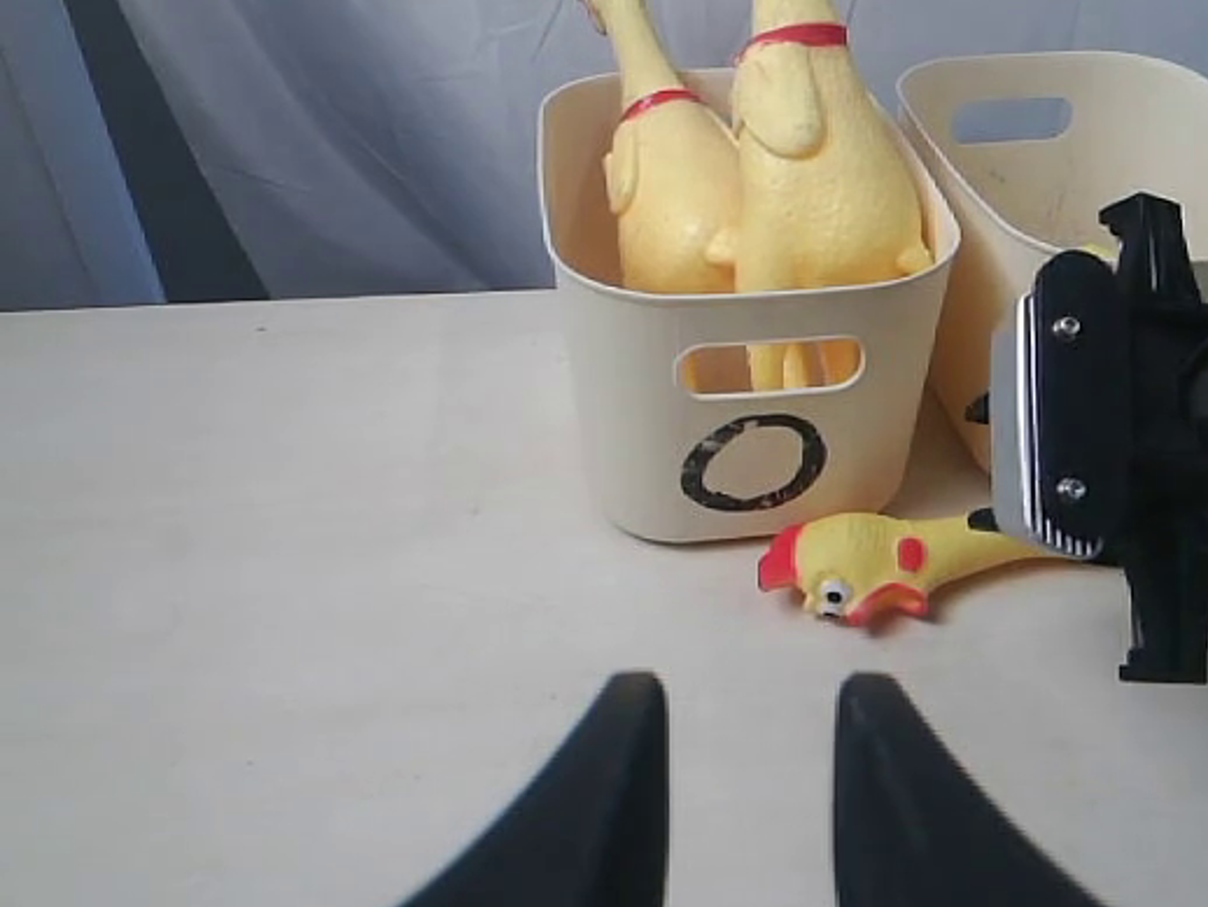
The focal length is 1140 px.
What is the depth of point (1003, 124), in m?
0.732
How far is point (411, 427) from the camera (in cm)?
61.5
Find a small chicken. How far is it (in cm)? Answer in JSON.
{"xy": [857, 567], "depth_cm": 49.4}
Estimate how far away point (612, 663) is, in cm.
48.8
